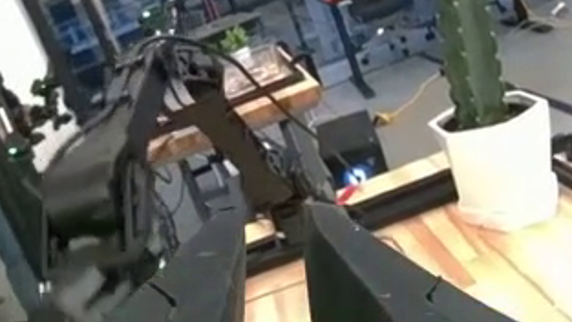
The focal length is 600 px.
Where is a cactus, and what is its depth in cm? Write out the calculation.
Pixel: (465, 22)
Opposite edges: (439, 33), (493, 24)
Size in pixels = √((493 − 439)² + (33 − 24)²) = 55 px
Physical size ≈ 6.2 cm
Distance = focal length × physical size / size in pixels = 600 × 6.2 / 55 = 67.6 cm
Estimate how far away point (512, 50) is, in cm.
407.9
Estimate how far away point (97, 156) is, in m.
0.449
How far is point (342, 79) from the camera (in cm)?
498.4
